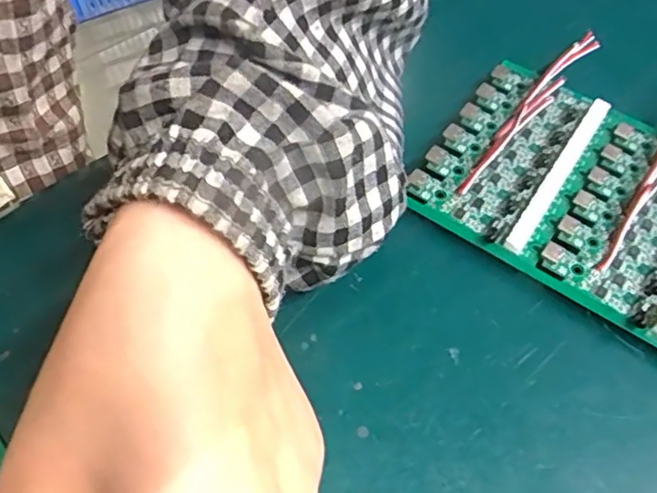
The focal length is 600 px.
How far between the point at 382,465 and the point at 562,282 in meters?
0.102

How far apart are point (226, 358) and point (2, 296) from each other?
5.28 inches

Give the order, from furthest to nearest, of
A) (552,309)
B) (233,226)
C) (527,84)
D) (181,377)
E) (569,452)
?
1. (527,84)
2. (552,309)
3. (569,452)
4. (233,226)
5. (181,377)

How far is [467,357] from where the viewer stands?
234 millimetres

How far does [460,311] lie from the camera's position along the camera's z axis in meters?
0.245

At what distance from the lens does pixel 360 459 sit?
21.2 centimetres

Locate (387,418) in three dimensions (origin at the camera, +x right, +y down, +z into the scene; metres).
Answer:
(0.022, 0.063, 0.221)

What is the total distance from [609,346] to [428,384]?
0.242 feet

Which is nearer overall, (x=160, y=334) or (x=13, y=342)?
(x=160, y=334)

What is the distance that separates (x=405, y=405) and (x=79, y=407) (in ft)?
0.396

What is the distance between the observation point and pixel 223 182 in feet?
0.570

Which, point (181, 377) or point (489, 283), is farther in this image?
point (489, 283)

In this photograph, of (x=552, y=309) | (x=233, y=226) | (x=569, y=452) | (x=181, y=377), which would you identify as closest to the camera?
(x=181, y=377)

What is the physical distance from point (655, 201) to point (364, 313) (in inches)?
5.37

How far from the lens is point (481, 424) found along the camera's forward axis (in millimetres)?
222

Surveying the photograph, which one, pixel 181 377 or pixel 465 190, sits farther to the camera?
pixel 465 190

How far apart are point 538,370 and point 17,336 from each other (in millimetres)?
202

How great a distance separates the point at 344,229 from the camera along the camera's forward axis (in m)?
0.207

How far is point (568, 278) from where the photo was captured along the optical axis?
24.5cm

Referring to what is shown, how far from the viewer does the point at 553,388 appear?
0.229 m

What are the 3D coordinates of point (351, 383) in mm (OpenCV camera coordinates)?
(8, 51, 226)

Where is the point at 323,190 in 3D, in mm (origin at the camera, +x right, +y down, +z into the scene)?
(-2, -18, 199)

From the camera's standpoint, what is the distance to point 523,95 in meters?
0.293
